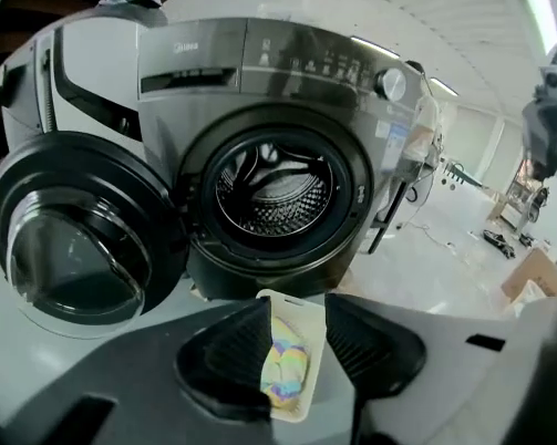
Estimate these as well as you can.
farther target (pixel (287, 115), pixel (315, 277)): pixel (315, 277)
depth to pixel (210, 104) (centimetres): 24
pixel (446, 218) distance to camera (centimetres): 188
more distant: pixel (408, 271) or pixel (218, 102): pixel (408, 271)
real distance pixel (315, 277) to pixel (338, 190) (centimetres): 37
distance from pixel (408, 271) to pixel (287, 115) (centimetres): 163
real distance pixel (218, 102) to pixel (446, 218) (centimetres): 319
pixel (338, 190) distance to camera (centimetres): 41
